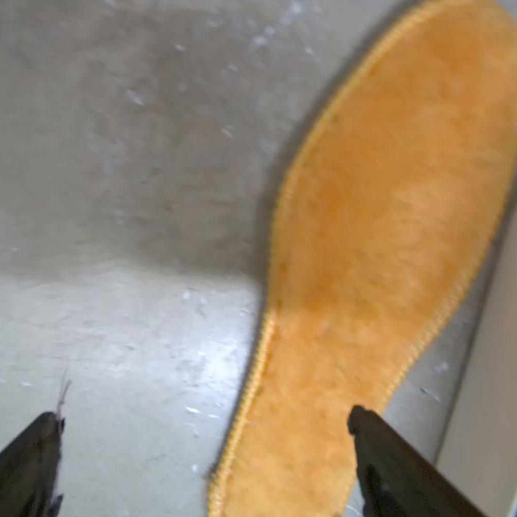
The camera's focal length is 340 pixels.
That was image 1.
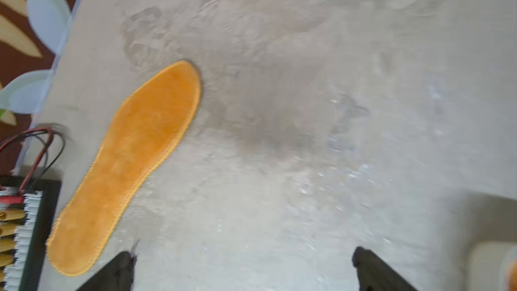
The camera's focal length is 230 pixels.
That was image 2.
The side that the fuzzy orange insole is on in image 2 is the left.
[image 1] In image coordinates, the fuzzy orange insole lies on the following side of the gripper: right.
